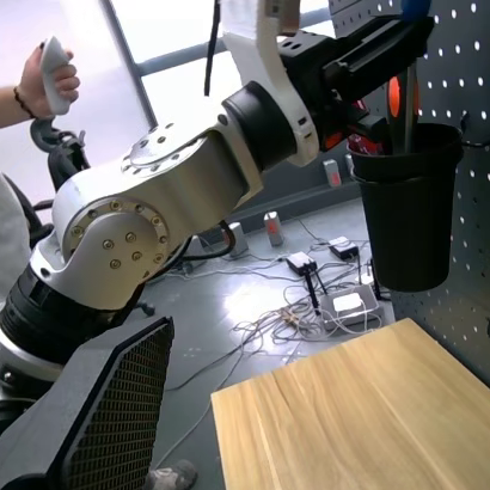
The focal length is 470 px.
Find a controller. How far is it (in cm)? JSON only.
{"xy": [54, 54], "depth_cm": 81.9}
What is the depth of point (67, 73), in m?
0.83
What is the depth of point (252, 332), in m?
2.19
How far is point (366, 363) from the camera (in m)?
0.56
